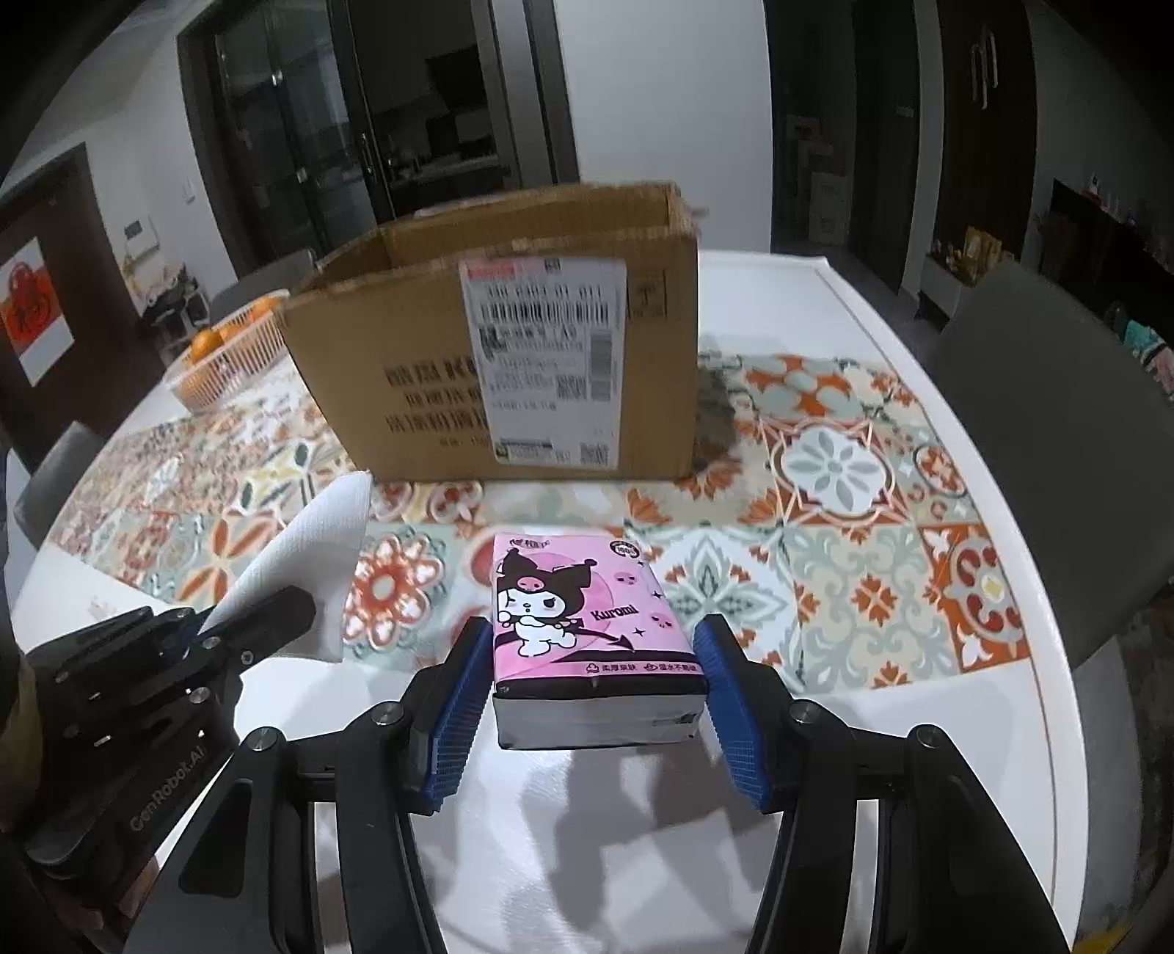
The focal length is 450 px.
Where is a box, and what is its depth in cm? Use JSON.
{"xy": [577, 372], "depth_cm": 21.2}
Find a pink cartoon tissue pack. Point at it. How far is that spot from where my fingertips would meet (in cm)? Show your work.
Where the fingertips would meet: pixel (597, 630), depth ≈ 12.9 cm
Pink cartoon tissue pack: pixel (593, 657), depth ≈ 10.2 cm
Ahead = object depth - fingertip depth = 10.2 - 12.9 = -2.7 cm
Right of the fingertips ≈ -0.1 cm
Down from the fingertips ≈ -0.1 cm
Straight-line distance = √(ahead² + right² + down²) = √((-2.7)² + (-0.1)² + (-0.1)²) = 2.7 cm
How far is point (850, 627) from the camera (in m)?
0.192
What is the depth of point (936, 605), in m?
0.188
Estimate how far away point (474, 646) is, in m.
0.103
